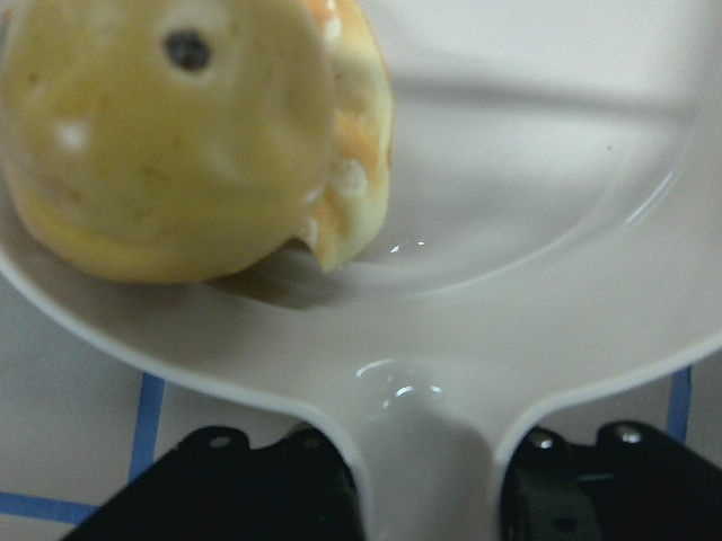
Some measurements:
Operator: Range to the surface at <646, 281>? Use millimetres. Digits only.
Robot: 160
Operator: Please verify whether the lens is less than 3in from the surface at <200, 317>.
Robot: no
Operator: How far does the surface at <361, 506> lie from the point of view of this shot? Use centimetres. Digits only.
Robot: 10.8
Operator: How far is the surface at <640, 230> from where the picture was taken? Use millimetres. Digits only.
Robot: 175
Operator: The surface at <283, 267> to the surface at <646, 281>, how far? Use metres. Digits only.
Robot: 0.114
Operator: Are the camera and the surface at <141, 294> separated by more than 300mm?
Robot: no
